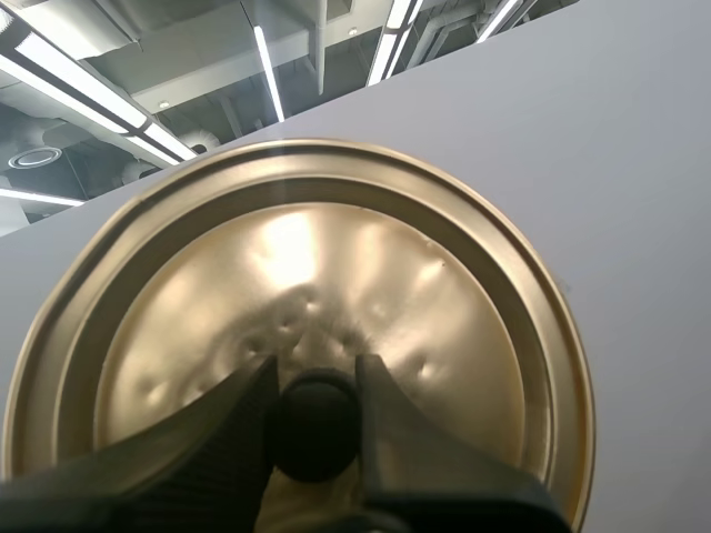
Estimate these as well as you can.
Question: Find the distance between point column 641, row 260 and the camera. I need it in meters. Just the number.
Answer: 0.345

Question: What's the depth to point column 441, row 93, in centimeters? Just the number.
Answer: 35.7

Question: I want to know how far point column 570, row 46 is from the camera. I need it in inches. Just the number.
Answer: 14.7

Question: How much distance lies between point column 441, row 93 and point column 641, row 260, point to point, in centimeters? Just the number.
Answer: 21.1

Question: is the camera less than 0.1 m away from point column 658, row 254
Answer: No.

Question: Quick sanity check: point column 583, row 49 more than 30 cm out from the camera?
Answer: Yes.

